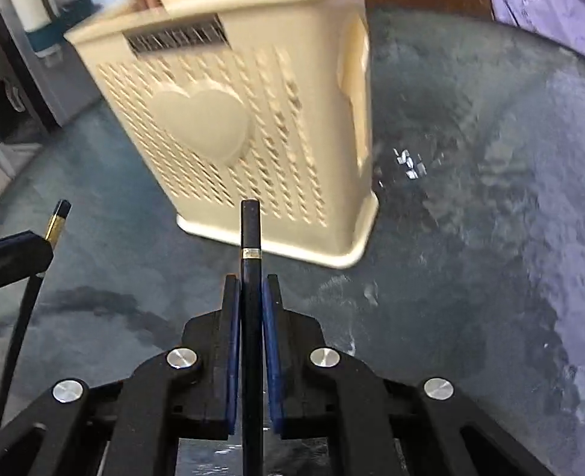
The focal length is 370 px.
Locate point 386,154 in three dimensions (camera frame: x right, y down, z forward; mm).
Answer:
(73, -62, 274)

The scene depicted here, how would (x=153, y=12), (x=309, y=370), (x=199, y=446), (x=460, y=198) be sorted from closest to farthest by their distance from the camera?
1. (x=309, y=370)
2. (x=153, y=12)
3. (x=199, y=446)
4. (x=460, y=198)

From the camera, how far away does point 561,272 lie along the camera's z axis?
0.599ft

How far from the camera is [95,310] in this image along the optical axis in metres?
0.230

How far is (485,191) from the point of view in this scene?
0.765 feet

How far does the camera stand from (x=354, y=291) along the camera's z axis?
0.683 ft

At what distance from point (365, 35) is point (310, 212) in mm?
92

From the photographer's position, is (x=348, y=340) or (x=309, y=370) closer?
(x=309, y=370)

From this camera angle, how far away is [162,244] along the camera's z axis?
0.258 m

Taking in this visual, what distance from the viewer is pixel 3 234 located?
306mm

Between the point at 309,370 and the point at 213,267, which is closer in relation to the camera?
the point at 309,370

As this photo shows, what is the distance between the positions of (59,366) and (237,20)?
23.2cm

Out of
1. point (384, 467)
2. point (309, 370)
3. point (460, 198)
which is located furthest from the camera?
point (460, 198)

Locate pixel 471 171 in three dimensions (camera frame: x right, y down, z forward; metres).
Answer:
(0.132, -0.044, 0.247)

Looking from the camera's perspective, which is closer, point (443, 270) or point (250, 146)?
point (250, 146)

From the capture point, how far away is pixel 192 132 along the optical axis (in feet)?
0.555

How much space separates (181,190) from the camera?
0.735 ft

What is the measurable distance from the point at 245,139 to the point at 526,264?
17.8 centimetres

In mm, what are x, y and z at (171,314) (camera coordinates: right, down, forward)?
(-73, 49, 219)

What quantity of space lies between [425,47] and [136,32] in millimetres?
365

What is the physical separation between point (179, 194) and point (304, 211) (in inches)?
3.48

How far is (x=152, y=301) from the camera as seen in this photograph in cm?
22.7

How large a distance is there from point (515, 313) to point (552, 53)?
0.363m
